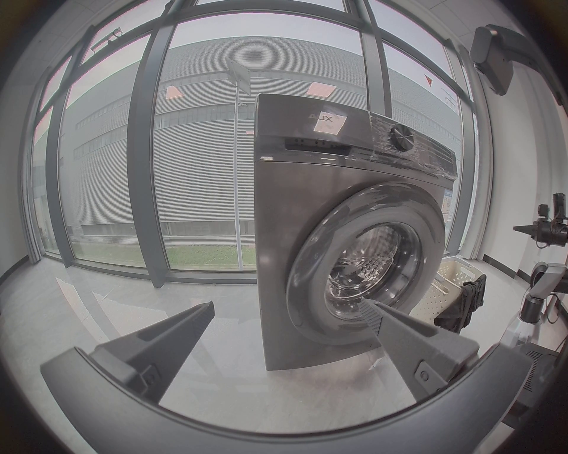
point <372, 150> distance to camera ... 24 cm
point <361, 194> depth ... 27 cm
point <331, 337> depth ... 40 cm
foreground pick, point <235, 161> vs point <275, 162> ... point <275, 162>
viewer distance to point <182, 213> ... 87 cm
estimated depth of point <164, 290> ... 82 cm
